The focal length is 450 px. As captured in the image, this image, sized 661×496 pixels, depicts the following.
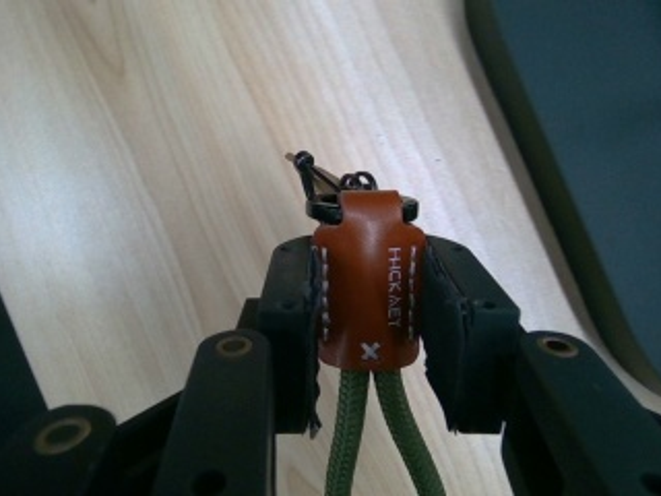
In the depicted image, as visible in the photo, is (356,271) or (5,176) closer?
(356,271)

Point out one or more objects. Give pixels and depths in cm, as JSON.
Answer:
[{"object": "brown leather key fob", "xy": [368, 296], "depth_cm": 8.4}]

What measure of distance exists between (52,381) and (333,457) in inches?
7.50

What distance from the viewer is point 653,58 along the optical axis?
0.219 metres

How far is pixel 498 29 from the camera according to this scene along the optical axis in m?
0.196

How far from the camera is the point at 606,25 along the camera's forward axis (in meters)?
0.219

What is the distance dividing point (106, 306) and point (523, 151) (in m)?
0.218

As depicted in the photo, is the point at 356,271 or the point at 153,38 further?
the point at 153,38

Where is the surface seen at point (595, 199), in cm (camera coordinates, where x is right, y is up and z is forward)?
(13.0, 2.4, 21.9)

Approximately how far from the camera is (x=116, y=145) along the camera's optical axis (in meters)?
0.222

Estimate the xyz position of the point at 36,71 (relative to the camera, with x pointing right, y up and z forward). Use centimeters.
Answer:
(-14.7, 8.8, 22.2)

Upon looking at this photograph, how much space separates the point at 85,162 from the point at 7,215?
0.048 m

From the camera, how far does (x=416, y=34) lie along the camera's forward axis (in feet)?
0.721

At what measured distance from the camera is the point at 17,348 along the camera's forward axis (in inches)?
8.78

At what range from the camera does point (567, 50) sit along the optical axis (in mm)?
219

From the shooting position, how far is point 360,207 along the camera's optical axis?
3.28 inches

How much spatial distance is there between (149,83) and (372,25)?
114 mm
